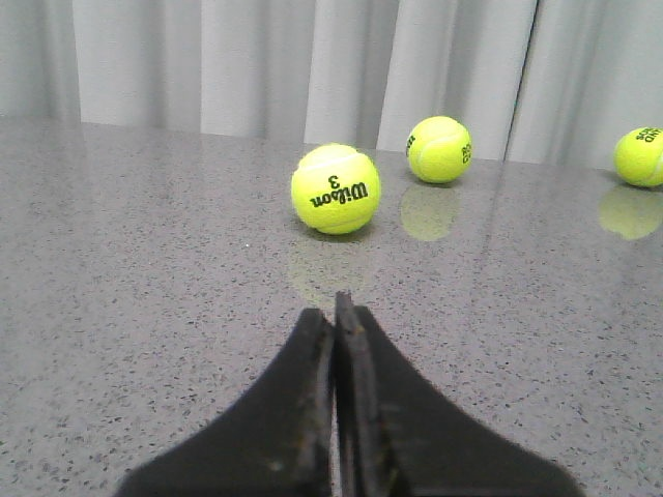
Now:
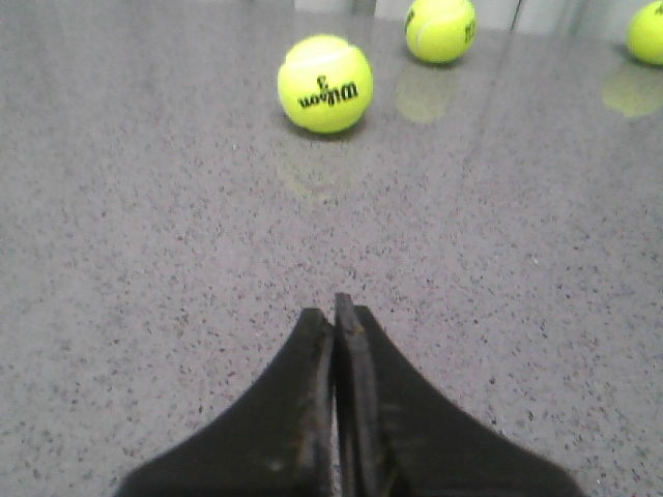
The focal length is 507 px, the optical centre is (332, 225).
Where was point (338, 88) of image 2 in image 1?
[348, 188]
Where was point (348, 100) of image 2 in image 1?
[359, 199]
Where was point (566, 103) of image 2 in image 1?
[565, 215]
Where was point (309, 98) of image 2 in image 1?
[321, 197]
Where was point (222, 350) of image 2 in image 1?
hidden
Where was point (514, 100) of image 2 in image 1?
[515, 213]
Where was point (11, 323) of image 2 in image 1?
[7, 400]
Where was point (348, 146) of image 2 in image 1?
[359, 246]
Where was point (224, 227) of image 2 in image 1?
[236, 313]
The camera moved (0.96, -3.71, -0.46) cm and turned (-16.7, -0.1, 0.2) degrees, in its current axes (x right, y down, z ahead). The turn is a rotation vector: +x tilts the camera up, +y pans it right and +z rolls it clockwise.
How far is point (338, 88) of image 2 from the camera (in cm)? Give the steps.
In image 1: (348, 188)
Lens distortion: small
With the camera's turn undone = (348, 188) rotated by (16.7, 0.1, -0.2) degrees = (350, 32)
Shift in y = 32 − 88 = -56 px
Pixels from centre = 32 − 225 = -193 px
Depth = (focal length × move down − pixels from centre × move ahead) / shift = (507 × (-3.71) − (-193) × (-0.46)) / (-56) = (-1880.97 − 88.78) / (-56) = -1969.75 / (-56) = 35.2 cm
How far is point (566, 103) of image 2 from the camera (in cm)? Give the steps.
In image 1: (565, 215)
Lens distortion: small
With the camera's turn undone = (565, 215) rotated by (16.7, 0.1, -0.2) degrees = (578, 61)
Shift in y = 61 − 103 = -42 px
Pixels from centre = 61 − 225 = -164 px
Depth = (focal length × move down − pixels from centre × move ahead) / shift = (507 × (-3.71) − (-164) × (-0.46)) / (-42) = (-1880.97 − 75.44) / (-42) = -1956.41 / (-42) = 46.6 cm
